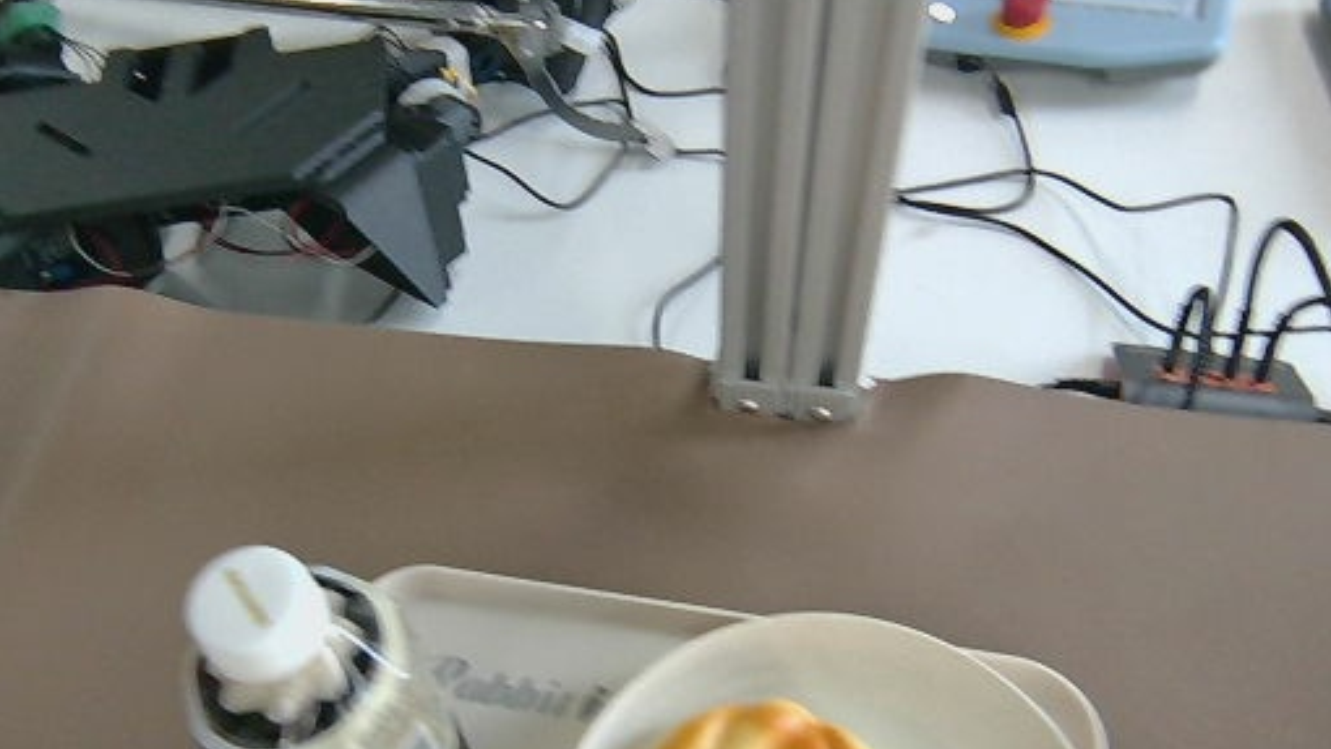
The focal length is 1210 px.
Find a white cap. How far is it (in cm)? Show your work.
Position in the image: (254, 609)
Opposite edges: (217, 557), (294, 672)
Size in the image = sqrt((294 - 217)**2 + (672 - 557)**2) = 138 px
Real size ~ 3.8 cm
Depth = focal length * real size / size in the image = 1210 * 3.8 / 138 = 33.3 cm
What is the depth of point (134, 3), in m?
0.983
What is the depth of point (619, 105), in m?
0.838
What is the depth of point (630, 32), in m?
0.882
